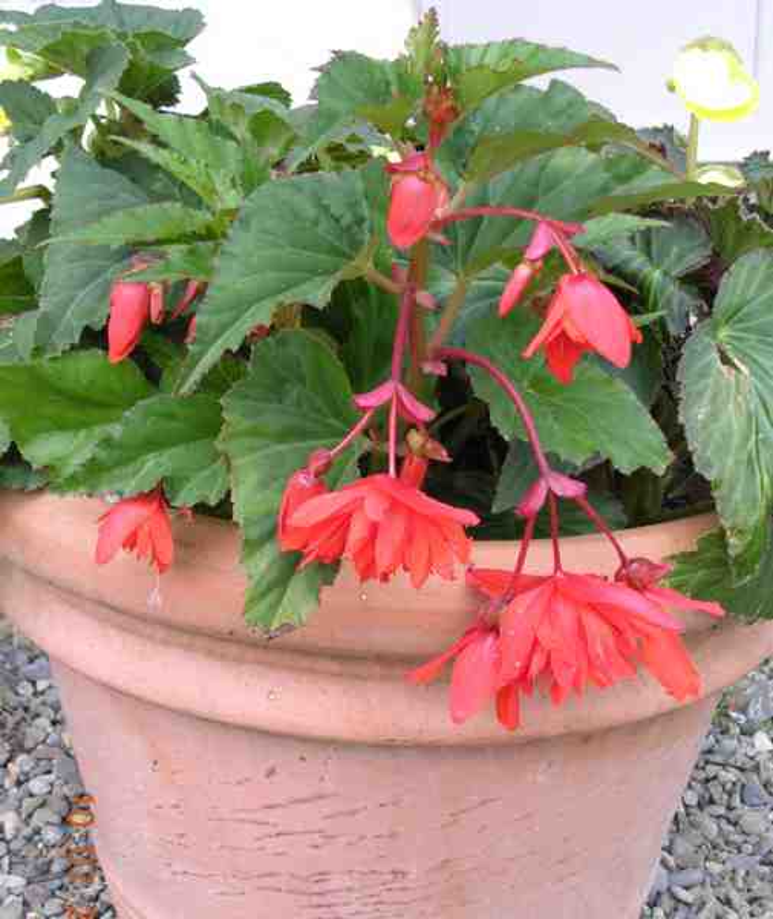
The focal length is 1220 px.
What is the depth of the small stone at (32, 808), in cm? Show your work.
Endpoints: (46, 796), (23, 820)
Physical span ≈ 3.3 cm
Span in the image = √((46 − 23)² + (820 − 796)²) = 33 px
Depth = focal length × physical span ÷ span in the image = 1220 × 3.3 ÷ 33 = 122.0 cm
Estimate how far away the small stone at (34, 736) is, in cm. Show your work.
Endpoints: (23, 748), (49, 729)
Physical span ≈ 3.5 cm
Span in the image = √((49 − 23)² + (748 − 729)²) = 32 px
Depth = focal length × physical span ÷ span in the image = 1220 × 3.5 ÷ 32 = 133.4 cm
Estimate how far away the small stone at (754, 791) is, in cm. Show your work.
Endpoints: (740, 797), (772, 797)
Physical span ≈ 3.3 cm
Span in the image = 772 − 740 = 32 px
Depth = focal length × physical span ÷ span in the image = 1220 × 3.3 ÷ 32 = 125.8 cm
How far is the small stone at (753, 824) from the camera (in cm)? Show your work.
Endpoints: (738, 822), (772, 822)
Physical span ≈ 3.4 cm
Span in the image = 772 − 738 = 34 px
Depth = focal length × physical span ÷ span in the image = 1220 × 3.4 ÷ 34 = 122.0 cm
